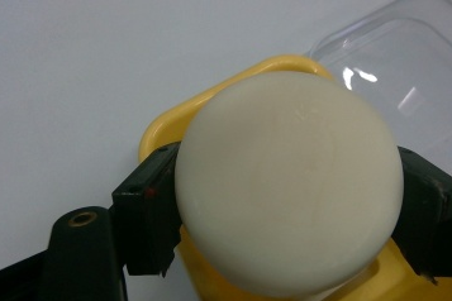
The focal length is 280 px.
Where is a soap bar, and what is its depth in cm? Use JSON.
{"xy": [290, 172], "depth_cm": 7.2}
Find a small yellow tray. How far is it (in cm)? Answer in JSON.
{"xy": [386, 283], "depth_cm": 12.6}
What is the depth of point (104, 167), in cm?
15.4
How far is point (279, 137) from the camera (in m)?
0.076
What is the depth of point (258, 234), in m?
0.067
